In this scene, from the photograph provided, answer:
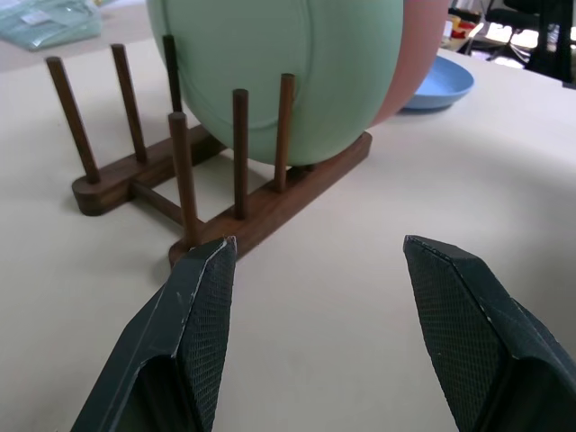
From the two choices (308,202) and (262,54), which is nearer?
(262,54)

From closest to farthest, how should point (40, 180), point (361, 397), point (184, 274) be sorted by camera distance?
1. point (184, 274)
2. point (361, 397)
3. point (40, 180)

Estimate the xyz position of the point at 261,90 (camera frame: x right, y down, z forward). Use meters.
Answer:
(-0.016, -0.078, 0.216)

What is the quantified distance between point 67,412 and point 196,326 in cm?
11.6

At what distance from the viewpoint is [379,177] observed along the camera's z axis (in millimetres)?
293

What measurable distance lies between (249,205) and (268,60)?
86mm

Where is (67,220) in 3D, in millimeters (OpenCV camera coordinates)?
(-140, 2, 224)

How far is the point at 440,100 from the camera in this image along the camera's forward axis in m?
0.395

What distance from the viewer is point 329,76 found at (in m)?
0.188

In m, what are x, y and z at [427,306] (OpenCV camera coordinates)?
(0.035, 0.022, 0.090)

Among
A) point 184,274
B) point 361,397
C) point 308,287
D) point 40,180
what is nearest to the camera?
point 184,274

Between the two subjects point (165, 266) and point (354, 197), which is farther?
point (354, 197)

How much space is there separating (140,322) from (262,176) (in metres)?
0.225

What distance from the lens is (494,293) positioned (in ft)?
0.224

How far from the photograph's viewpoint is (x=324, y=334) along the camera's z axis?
178 millimetres

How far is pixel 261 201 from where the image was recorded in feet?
0.755

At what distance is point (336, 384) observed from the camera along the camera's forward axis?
15.7 cm

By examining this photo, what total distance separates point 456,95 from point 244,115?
320 millimetres

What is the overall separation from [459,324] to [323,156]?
175 millimetres

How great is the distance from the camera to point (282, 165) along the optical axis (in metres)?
0.225

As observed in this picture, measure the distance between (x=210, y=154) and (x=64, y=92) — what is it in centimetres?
12.1

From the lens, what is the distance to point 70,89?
0.193 meters
